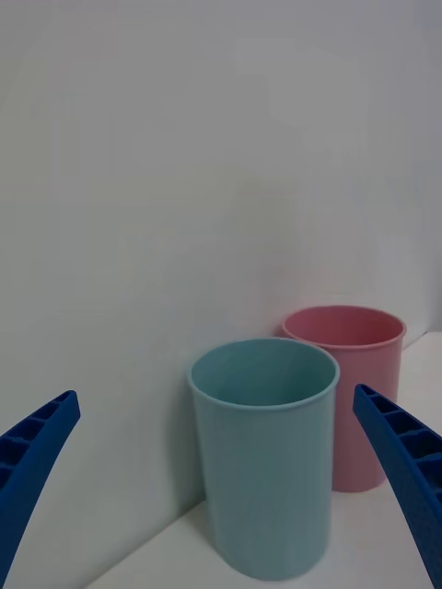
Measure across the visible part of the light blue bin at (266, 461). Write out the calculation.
Physical span ≈ 14.3 cm
Opposite edges: (202, 469), (332, 450)
Apparent span = √((332 - 202)² + (469 - 450)²) = 131 px
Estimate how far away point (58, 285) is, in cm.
33.7
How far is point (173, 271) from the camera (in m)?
0.41
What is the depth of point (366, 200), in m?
0.66
